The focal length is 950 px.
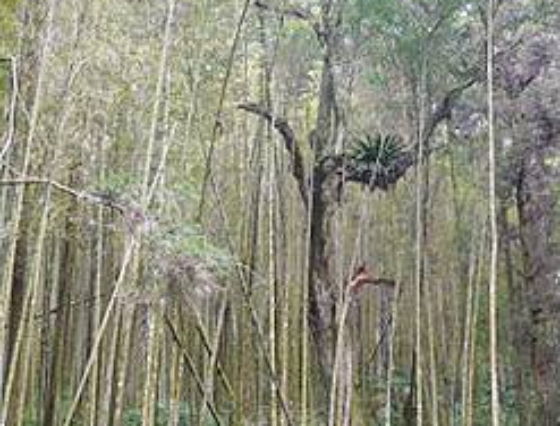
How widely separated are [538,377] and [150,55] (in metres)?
7.57

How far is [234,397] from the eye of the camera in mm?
10487

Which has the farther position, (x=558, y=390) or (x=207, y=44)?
(x=558, y=390)

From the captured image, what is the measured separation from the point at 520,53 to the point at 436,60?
3.90ft

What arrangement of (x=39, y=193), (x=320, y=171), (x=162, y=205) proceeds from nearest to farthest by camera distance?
(x=162, y=205)
(x=39, y=193)
(x=320, y=171)

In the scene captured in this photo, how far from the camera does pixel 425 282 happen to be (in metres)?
11.9

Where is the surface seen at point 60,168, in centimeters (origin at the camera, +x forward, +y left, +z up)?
(854, 195, 39)

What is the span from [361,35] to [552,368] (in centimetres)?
564

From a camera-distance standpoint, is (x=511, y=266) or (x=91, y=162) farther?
(x=511, y=266)

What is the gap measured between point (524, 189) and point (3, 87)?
7109 mm

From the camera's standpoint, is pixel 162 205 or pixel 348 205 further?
pixel 348 205

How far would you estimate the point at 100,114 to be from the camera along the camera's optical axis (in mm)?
8662

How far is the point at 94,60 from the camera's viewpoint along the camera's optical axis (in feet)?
27.1

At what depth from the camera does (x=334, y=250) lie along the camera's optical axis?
448 inches

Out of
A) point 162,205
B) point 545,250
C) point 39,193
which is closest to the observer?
point 162,205

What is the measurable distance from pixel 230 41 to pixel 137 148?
1658 mm

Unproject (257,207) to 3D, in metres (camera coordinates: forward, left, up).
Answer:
(10.51, 0.25, 0.06)

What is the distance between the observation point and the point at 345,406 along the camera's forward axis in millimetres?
10474

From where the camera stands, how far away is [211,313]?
10.6 m

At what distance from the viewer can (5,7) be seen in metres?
8.49

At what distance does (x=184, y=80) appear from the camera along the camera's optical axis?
9.71m

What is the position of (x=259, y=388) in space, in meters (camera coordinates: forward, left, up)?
(11.36, 0.24, -2.12)

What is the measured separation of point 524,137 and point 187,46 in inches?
195
